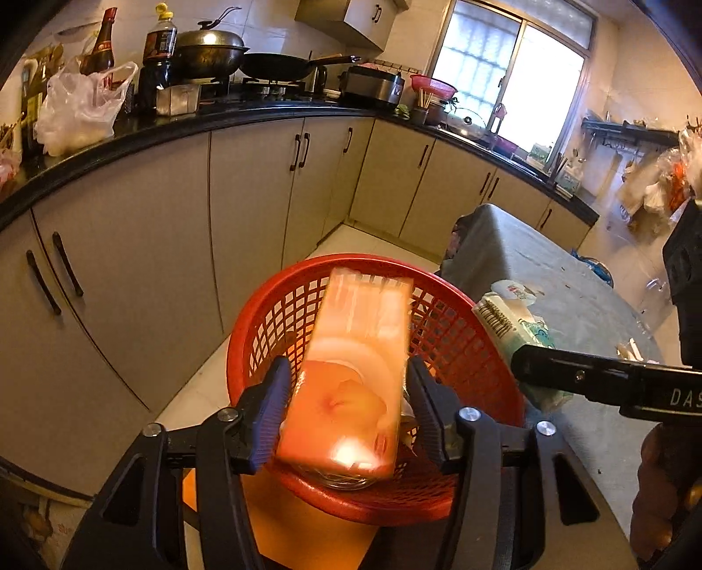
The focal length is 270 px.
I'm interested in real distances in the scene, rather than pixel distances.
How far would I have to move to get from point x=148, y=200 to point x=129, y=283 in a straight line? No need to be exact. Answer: 171mm
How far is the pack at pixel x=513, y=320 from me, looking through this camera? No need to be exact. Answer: 132mm
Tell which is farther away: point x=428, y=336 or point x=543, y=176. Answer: Point x=543, y=176
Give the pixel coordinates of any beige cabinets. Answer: x=154, y=263
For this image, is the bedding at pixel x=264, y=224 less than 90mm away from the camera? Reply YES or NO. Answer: Not in frame
